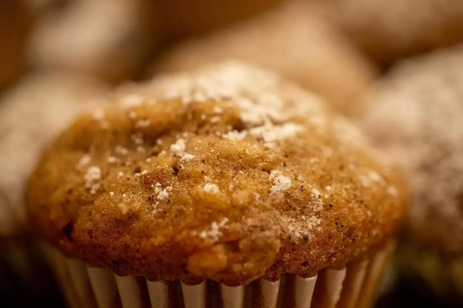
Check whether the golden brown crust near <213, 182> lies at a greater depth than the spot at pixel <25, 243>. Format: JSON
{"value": false}
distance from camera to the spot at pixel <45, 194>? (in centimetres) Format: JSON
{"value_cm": 11.1}
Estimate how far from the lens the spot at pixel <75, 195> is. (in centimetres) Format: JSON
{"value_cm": 10.6}
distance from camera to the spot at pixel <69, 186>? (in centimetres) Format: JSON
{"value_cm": 10.8}
